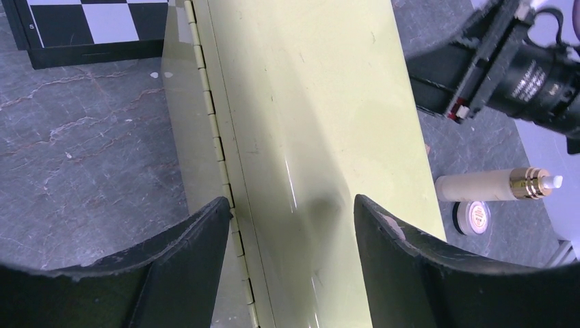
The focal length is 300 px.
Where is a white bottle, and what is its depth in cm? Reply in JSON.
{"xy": [526, 182], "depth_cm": 36.6}
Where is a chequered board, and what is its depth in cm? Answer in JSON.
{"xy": [73, 22], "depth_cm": 24.8}
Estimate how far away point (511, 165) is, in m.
0.590
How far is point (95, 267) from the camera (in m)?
0.067
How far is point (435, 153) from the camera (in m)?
0.490
